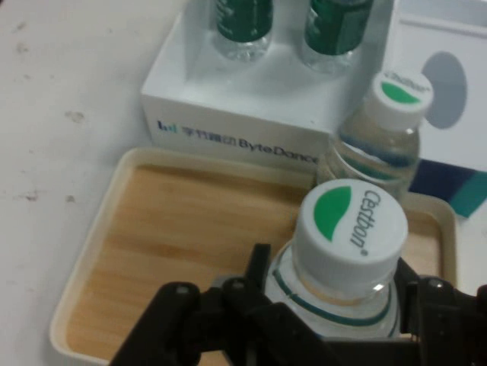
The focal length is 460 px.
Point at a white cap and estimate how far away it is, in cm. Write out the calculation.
Pixel: (398, 102)
Opposite edges: (386, 129), (410, 72)
Size in pixels = √((410 − 386)² + (129 − 72)²) = 62 px
Actual size ≈ 3.3 cm
Depth = focal length × actual size ÷ size in pixels = 460 × 3.3 ÷ 62 = 24.5 cm
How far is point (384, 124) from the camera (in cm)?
24.8
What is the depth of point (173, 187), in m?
0.427
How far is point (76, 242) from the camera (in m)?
0.403
